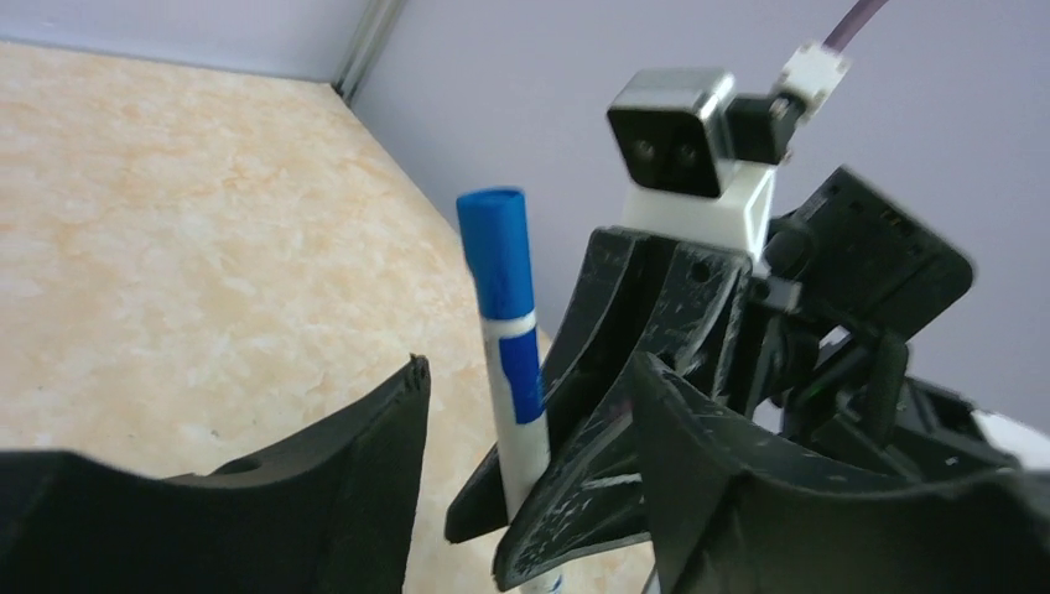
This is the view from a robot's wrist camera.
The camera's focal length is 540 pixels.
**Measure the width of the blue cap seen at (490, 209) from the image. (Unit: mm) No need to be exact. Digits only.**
15

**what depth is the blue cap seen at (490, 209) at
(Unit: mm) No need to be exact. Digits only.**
125

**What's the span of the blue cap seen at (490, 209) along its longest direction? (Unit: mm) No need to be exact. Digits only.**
32

